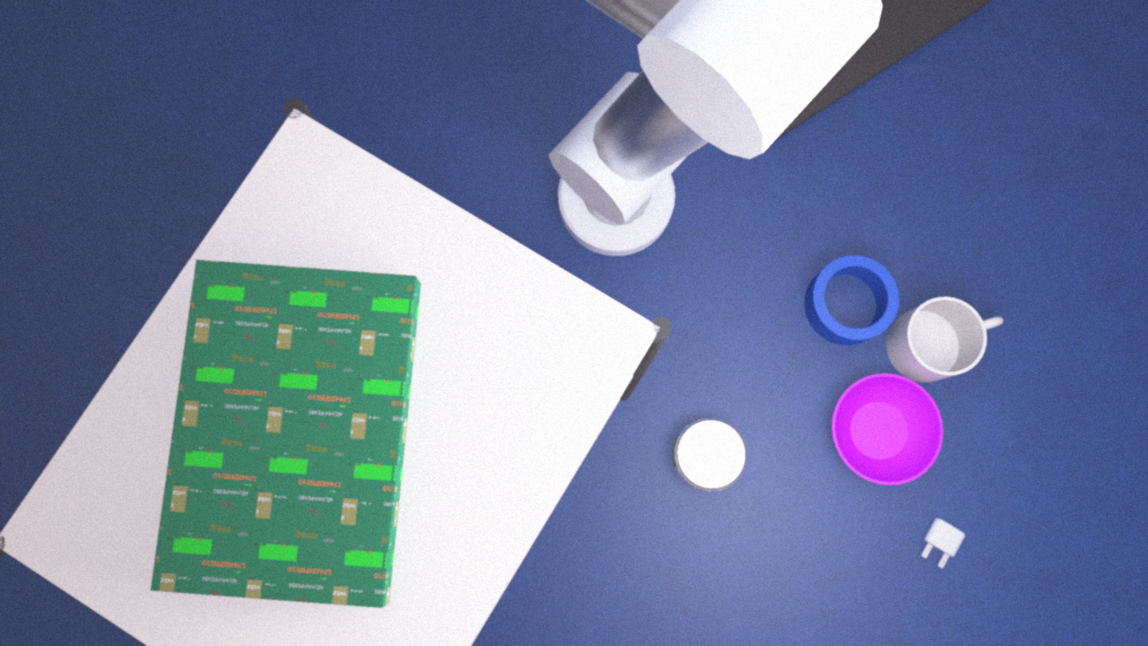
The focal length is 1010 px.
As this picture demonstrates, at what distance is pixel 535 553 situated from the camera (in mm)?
1195

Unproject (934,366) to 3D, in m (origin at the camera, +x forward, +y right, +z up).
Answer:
(1.230, 0.439, -0.053)

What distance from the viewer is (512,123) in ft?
4.206

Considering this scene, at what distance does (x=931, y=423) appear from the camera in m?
1.197

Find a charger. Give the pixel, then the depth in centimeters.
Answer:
(943, 540), 118.5 centimeters

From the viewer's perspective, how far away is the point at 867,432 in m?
1.216

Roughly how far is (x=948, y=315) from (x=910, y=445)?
164mm

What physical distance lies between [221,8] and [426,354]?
2.625ft

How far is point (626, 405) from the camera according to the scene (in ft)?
4.016

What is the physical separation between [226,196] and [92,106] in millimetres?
211

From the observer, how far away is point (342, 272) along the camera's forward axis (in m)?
0.708

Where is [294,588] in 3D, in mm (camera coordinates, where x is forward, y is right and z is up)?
(673, -186, -176)

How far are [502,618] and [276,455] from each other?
0.570m

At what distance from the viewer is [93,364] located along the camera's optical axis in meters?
1.229

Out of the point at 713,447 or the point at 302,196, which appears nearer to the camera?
the point at 302,196

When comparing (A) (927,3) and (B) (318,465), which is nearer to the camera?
(B) (318,465)

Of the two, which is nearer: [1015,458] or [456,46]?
[1015,458]

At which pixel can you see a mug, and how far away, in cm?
[937, 339], 123.5 cm

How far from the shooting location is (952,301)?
1169 mm
